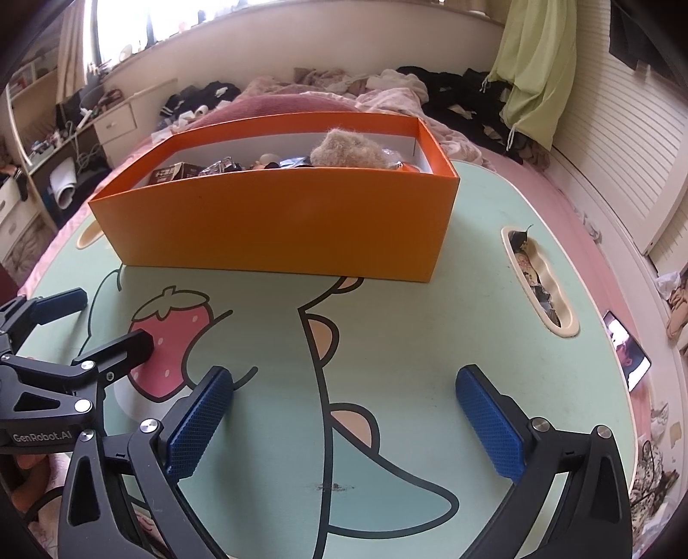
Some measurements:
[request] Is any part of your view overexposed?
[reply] Yes, the window at the upper left is washed out.
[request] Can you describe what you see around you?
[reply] A pale green table with a cartoon design, including a strawberry, stands in a cluttered bedroom, with an open orange box of small items on it. Black gripper fingers with blue pads reach in from the lower edge. Behind the table are a bed with rumpled bedding and clothes, a bright window and a light green cloth hanging on the right.
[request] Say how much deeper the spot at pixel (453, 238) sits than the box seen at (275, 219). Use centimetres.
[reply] 5 centimeters.
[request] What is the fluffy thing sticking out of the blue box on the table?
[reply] The box is orange; a fuzzy beige object sticks out of it.
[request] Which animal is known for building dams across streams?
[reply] The beaver.
